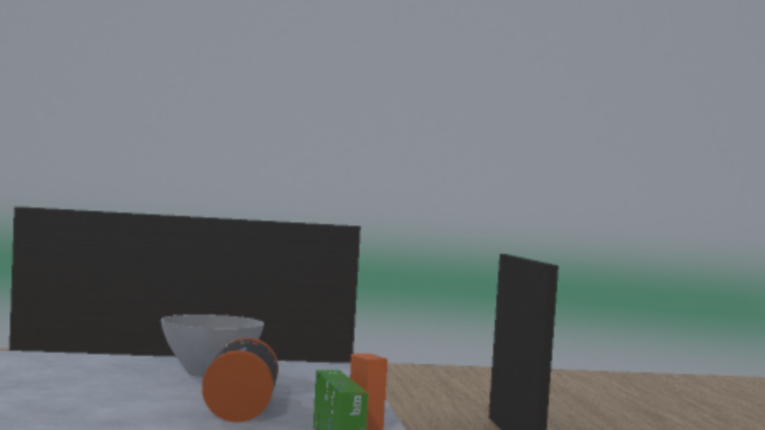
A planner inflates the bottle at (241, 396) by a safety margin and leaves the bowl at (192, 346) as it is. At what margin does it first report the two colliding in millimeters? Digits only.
46

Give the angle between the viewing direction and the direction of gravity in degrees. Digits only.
89

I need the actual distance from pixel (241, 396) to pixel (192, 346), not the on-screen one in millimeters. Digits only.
206

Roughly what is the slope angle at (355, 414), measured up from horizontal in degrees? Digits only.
90

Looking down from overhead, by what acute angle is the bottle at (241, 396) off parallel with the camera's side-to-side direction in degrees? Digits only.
87

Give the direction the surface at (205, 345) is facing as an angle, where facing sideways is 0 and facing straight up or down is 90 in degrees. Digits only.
25

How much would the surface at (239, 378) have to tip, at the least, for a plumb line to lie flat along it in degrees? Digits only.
0

